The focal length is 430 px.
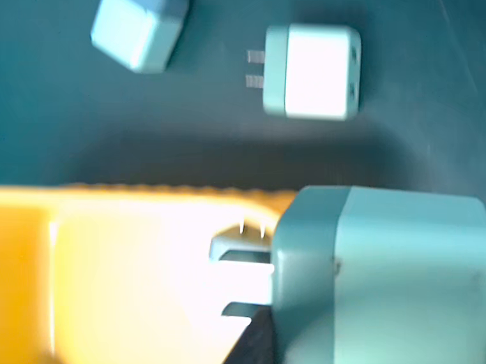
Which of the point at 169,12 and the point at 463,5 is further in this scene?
the point at 169,12

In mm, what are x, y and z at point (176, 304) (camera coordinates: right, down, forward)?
(-35, 67, 301)

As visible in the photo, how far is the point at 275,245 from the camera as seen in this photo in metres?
0.092

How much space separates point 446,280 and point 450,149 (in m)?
0.144

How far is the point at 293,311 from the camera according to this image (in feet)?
0.300

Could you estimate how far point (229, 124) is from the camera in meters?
0.268

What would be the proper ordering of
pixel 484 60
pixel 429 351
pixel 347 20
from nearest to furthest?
pixel 429 351 < pixel 484 60 < pixel 347 20

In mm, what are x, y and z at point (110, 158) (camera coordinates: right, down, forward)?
(-81, -17, 317)

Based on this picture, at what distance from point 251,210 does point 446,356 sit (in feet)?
0.379

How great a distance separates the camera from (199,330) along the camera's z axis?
0.964 feet

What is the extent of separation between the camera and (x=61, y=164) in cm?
33.8

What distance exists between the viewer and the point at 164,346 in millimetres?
309

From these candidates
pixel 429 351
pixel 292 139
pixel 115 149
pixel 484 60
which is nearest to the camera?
pixel 429 351

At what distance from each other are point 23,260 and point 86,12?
0.511ft

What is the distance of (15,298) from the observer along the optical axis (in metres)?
0.338

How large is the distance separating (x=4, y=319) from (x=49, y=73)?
14.7 centimetres

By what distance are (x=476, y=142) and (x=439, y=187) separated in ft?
0.096

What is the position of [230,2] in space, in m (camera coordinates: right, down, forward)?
(-0.007, -0.101, 0.257)

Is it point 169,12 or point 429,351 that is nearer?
point 429,351

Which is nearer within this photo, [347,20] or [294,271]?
[294,271]

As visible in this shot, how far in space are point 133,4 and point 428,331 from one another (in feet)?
0.770

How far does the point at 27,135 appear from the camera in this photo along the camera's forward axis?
0.351 m

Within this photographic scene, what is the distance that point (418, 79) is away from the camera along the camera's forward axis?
0.674ft
